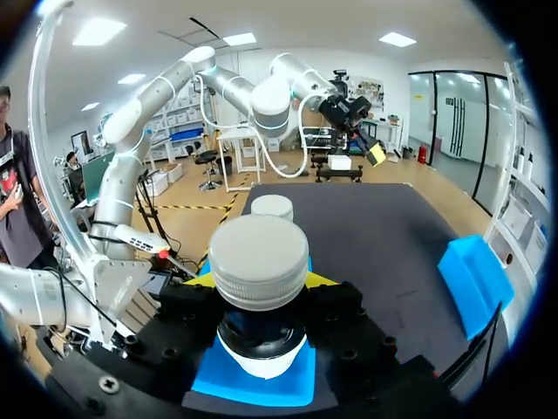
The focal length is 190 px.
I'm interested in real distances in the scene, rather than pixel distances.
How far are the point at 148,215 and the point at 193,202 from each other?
99.4 cm

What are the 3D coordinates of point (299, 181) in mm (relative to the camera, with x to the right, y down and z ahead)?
(435, -328, 2596)

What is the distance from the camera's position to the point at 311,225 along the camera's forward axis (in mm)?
469

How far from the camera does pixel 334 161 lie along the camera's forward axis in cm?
240.7

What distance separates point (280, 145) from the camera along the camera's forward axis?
407.6 centimetres

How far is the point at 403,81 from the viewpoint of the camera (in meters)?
3.011

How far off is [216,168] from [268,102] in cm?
266.8

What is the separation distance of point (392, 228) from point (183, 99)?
4.607 m

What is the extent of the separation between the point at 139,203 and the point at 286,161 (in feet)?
8.686

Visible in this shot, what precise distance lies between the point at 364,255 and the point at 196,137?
13.930ft

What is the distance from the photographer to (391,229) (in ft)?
1.377

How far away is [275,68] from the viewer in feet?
1.279

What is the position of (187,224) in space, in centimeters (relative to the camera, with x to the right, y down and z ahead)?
(-85.5, 21.5, 179.1)

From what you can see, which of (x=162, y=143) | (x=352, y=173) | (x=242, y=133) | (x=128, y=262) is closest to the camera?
(x=128, y=262)

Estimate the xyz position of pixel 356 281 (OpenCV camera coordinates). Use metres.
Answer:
(0.168, 0.149, 0.305)

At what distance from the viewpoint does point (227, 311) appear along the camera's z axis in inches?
3.51

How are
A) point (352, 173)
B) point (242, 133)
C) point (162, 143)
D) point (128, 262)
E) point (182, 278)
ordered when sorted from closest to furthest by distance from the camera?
point (128, 262), point (182, 278), point (242, 133), point (352, 173), point (162, 143)

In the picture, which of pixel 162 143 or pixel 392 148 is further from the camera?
pixel 392 148

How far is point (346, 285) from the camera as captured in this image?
93mm

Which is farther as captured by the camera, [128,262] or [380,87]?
[380,87]

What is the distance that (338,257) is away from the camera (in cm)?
36.6

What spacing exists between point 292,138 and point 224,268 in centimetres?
427.3
